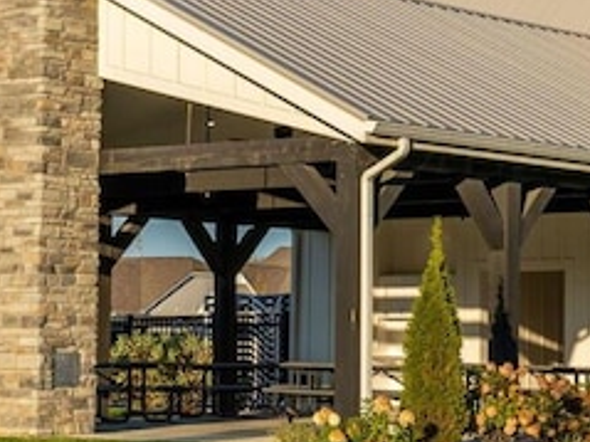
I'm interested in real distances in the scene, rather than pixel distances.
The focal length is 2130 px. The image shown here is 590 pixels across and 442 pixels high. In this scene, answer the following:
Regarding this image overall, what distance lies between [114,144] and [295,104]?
5858mm

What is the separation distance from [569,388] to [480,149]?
2.66m

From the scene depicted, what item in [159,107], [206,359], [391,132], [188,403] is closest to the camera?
[391,132]

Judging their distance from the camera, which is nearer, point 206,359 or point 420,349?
point 420,349

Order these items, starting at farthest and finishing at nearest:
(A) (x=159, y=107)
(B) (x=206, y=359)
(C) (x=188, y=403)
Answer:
(B) (x=206, y=359) → (C) (x=188, y=403) → (A) (x=159, y=107)

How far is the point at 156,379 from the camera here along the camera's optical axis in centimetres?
2877

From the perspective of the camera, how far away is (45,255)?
2014 centimetres

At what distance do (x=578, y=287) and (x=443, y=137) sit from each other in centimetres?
855

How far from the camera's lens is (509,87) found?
878 inches

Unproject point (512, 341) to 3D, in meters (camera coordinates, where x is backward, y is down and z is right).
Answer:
(-19.98, 1.14, 2.04)

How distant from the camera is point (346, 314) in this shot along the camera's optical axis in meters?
18.4

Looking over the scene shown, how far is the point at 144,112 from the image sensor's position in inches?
901

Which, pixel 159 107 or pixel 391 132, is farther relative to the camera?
pixel 159 107

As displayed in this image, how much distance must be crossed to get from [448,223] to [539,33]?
8.82 ft

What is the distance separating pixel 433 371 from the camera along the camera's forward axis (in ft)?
59.9

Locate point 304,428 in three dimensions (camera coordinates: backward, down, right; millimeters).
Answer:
(-18241, 1767, 87)

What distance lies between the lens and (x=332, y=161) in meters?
18.8

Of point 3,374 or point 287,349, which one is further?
point 287,349

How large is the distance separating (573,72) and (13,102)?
24.5 feet

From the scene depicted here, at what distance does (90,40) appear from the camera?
810 inches

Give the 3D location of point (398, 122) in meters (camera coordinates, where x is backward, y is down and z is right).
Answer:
(-18.20, -0.85, 0.89)

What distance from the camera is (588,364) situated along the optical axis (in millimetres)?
26336

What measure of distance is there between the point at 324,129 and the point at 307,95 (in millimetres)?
370
